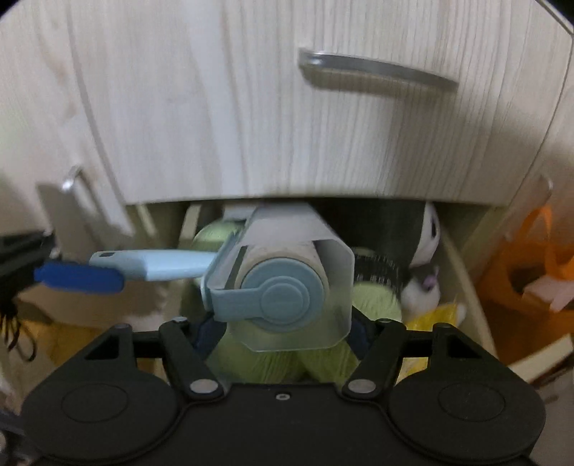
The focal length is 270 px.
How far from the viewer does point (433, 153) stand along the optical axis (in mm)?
169

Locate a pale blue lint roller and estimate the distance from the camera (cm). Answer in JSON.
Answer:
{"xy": [283, 290], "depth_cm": 9.3}

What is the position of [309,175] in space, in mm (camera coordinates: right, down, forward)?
(13, -52, 182)

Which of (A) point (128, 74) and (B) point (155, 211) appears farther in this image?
(B) point (155, 211)

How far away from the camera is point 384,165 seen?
0.582 ft

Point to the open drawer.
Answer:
(459, 265)

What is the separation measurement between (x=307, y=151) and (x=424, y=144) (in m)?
0.085

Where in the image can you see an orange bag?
(531, 272)

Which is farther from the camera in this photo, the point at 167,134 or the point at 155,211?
the point at 155,211

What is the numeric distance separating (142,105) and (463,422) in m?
0.196

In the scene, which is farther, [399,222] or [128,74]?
[399,222]

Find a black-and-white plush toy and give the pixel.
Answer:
[423, 280]

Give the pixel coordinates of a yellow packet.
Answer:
(434,319)

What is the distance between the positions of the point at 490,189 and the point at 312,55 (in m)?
0.197

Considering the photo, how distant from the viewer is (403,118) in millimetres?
148

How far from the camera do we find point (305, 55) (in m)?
0.116

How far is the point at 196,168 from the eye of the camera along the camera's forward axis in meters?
0.169

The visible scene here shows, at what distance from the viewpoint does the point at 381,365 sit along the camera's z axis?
65 mm

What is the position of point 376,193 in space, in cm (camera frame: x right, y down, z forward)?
(6.6, -4.4, 19.8)

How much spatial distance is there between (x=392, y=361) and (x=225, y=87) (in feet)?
0.501

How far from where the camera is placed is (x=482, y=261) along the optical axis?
0.924 ft

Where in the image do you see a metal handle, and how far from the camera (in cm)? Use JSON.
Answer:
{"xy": [376, 71], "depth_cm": 12.4}

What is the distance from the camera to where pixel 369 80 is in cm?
12.8
